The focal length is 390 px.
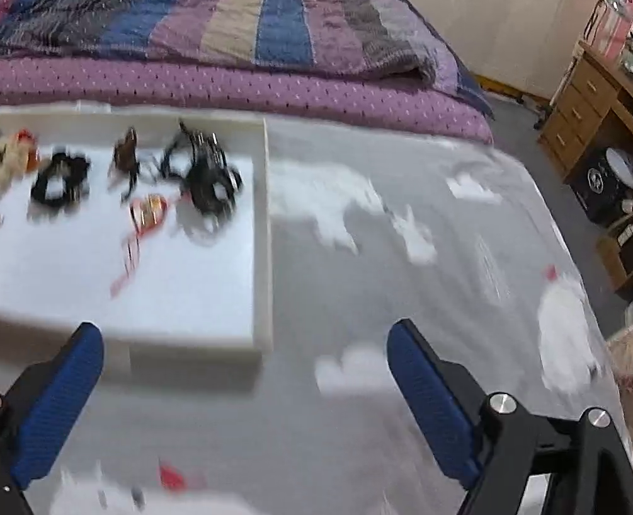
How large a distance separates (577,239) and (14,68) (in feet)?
8.237

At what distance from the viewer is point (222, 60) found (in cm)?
95.5

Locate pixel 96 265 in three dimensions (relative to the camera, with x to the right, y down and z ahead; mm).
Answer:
(-177, 10, 280)

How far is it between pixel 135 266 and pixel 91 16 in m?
1.232

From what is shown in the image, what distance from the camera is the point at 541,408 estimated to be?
0.982 feet

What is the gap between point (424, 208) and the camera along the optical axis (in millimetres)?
400

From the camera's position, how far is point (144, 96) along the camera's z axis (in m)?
0.905

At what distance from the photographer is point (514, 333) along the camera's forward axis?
0.337 m

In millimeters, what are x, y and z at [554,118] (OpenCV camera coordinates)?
(1560, -798, 2020)

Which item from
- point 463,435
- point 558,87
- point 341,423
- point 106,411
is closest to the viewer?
point 463,435

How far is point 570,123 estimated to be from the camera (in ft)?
6.167

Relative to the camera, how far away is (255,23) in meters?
1.073

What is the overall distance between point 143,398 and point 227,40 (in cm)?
104.3

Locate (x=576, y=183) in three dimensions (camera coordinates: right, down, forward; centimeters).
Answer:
(160.2, -37.6, 193.7)

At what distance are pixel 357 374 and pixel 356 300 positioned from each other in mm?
64

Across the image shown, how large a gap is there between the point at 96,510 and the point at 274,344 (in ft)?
0.582

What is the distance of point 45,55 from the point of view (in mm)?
862

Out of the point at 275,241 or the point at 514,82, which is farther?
the point at 514,82

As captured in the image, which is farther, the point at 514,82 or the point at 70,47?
the point at 514,82

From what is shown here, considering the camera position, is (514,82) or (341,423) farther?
(514,82)

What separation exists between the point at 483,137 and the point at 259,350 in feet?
3.575

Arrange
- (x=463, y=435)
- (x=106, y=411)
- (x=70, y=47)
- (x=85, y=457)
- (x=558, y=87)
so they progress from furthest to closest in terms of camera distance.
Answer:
(x=558, y=87) > (x=70, y=47) > (x=106, y=411) > (x=85, y=457) > (x=463, y=435)

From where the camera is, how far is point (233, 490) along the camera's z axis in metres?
0.218
